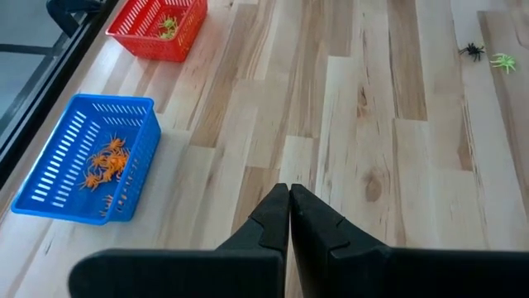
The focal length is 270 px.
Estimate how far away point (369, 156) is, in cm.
32.7
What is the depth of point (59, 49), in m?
1.766
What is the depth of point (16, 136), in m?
0.370
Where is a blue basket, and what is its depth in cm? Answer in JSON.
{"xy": [87, 161], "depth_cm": 35.2}
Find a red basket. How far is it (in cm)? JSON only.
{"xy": [161, 24], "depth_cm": 46.5}
